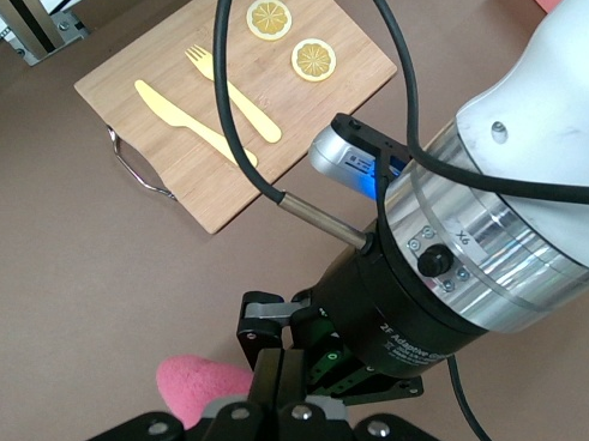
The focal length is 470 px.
how far apart the spot at pixel (506,159) and the spot at pixel (218,393)
1. 0.352 m 2. 0.161 m
2

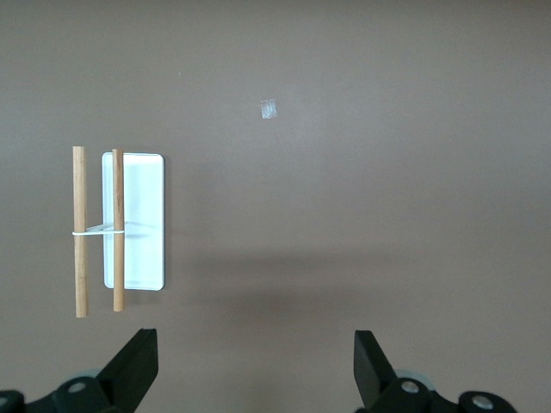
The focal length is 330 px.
how far apart the spot at pixel (244,358) and the spot at pixel (11,220)
1. 2.058 m 2. 0.239 m 3. 0.489 m 4. 1.003 m
3

